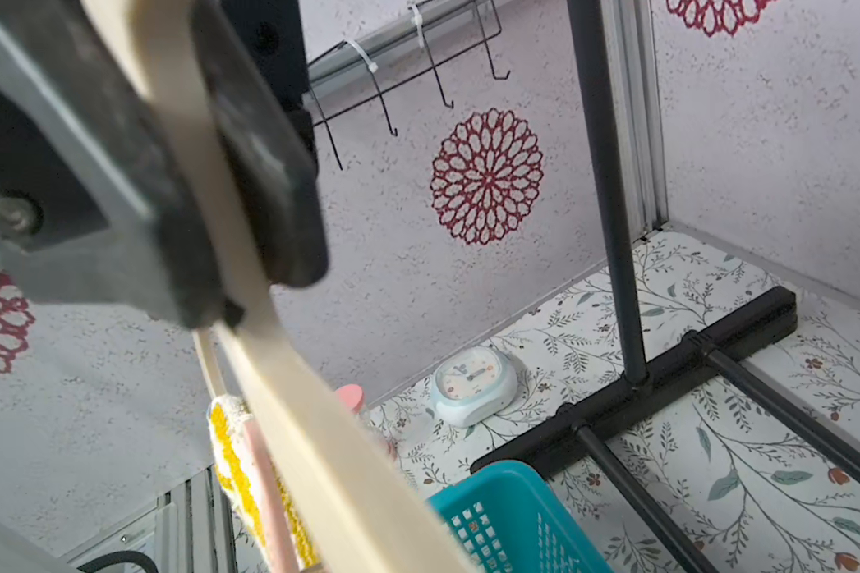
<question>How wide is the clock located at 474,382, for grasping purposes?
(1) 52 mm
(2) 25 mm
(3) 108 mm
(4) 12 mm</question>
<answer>3</answer>
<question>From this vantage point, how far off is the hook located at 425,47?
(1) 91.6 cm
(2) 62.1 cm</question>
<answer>2</answer>
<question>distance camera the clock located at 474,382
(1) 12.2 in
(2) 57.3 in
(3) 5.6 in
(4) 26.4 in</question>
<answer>4</answer>
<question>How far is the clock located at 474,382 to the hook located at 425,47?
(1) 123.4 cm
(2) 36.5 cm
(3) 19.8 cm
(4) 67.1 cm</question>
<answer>2</answer>
